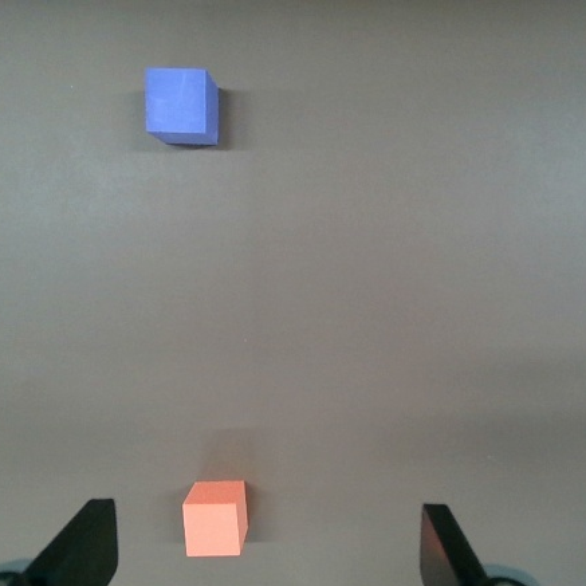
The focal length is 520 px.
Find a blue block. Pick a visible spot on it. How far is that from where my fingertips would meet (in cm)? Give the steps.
Where the fingertips would meet: at (273, 512), depth ≈ 16.4 cm
Blue block: at (180, 94), depth ≈ 50.3 cm
Forward = object depth - fingertip depth = 50.3 - 16.4 = 33.9 cm
Right of the fingertips ≈ -11.3 cm
Down from the fingertips ≈ -28.4 cm
Distance = √(forward² + right² + down²) = √(33.9² + (-11.3)² + (-28.4)²) = 45.6 cm
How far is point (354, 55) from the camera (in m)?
0.550
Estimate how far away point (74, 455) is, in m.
0.625
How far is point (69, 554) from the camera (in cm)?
12.0
